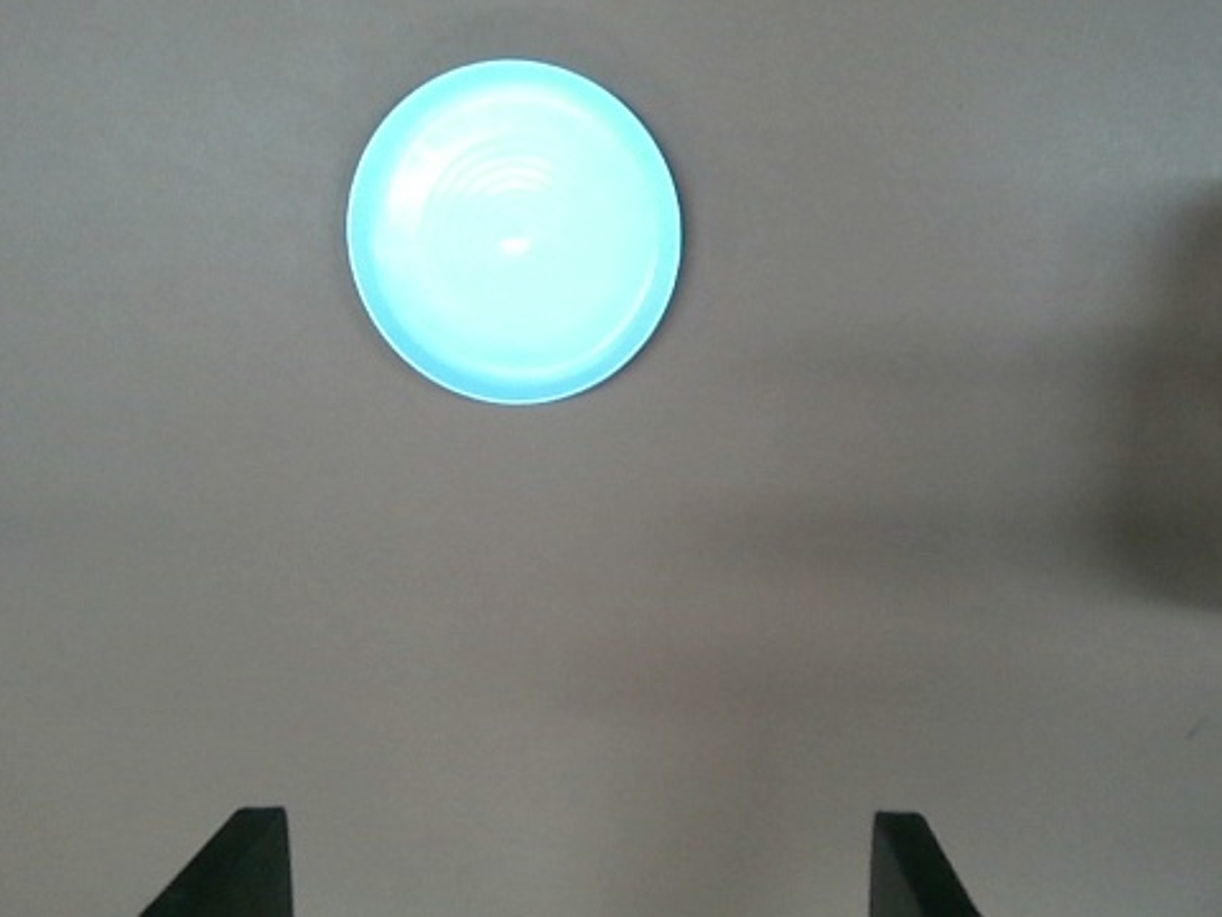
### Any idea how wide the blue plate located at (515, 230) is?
188 millimeters

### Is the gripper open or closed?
Open

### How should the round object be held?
Gently, by its rim

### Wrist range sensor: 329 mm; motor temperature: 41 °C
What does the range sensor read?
329 mm

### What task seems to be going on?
Probably picking up a plate

